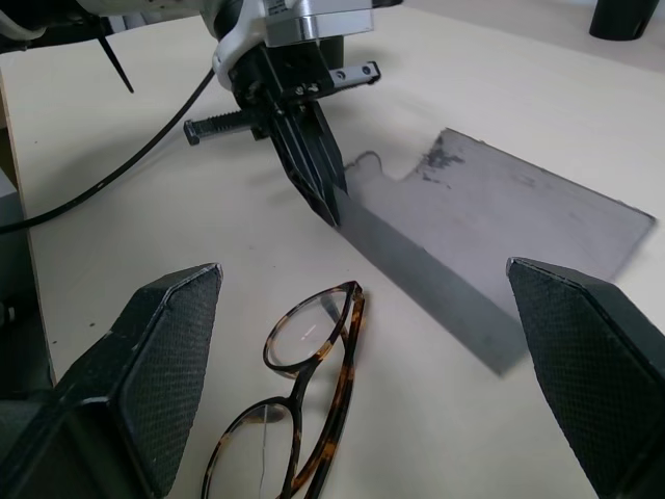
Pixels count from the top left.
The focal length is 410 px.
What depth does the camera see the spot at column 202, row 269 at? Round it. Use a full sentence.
The spot at column 202, row 269 is at a depth of 0.09 m.
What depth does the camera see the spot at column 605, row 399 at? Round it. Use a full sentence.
The spot at column 605, row 399 is at a depth of 0.07 m.
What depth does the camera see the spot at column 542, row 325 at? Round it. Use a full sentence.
The spot at column 542, row 325 is at a depth of 0.09 m.
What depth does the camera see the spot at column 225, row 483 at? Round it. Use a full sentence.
The spot at column 225, row 483 is at a depth of 0.16 m.
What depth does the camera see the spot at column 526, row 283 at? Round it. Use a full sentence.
The spot at column 526, row 283 is at a depth of 0.09 m.
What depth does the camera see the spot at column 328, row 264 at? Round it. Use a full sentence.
The spot at column 328, row 264 is at a depth of 0.25 m.
